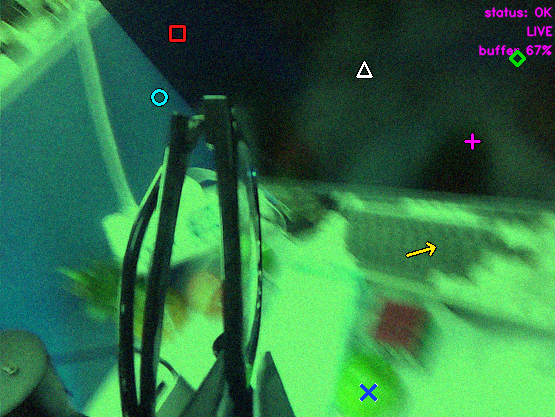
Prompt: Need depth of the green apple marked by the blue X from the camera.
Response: 0.417 m, roughly.

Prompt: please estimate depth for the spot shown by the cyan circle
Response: 0.707 m or so.

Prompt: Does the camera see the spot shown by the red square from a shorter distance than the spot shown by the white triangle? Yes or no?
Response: no

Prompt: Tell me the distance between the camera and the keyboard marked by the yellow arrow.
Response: About 0.510 m from the camera.

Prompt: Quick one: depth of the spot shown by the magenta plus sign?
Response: That's 0.296 m.

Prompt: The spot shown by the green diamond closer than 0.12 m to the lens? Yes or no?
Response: no

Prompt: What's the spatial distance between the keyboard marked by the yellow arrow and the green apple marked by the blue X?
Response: 0.201 m or so.

